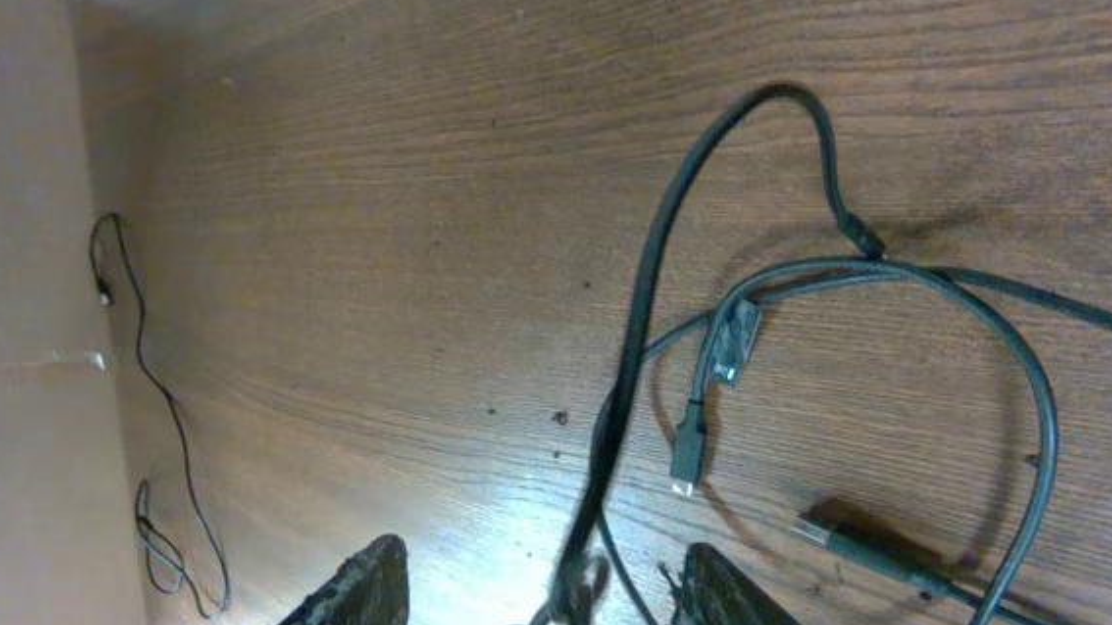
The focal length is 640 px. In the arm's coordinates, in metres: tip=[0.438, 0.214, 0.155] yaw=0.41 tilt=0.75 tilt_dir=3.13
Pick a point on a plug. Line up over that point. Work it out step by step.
Plug: pixel (693, 430)
Where the gripper would land: (860, 388)
Offset right in the picture: about -0.060 m
Offset up in the picture: about -0.025 m
Picture right, in the arm's axes = (cos(yaw), sin(yaw)) = (cos(0.41), sin(0.41)) = (0.917, 0.399)
Picture up, in the arm's axes = (-sin(yaw), cos(yaw)) = (-0.399, 0.917)
Move = offset right * picture right + offset up * picture up = -0.060 * (0.917, 0.399) + (-0.025) * (-0.399, 0.917) = (-0.045, -0.047) m
Target = tip + move = (0.438, 0.214) + (-0.045, -0.047) = (0.393, 0.167) m
Distance to move = sqrt((-0.045)^2 + (-0.047)^2) = 0.065 m
Lined up before moving (within 0.02 m)? 0.065 >= 0.02, so no
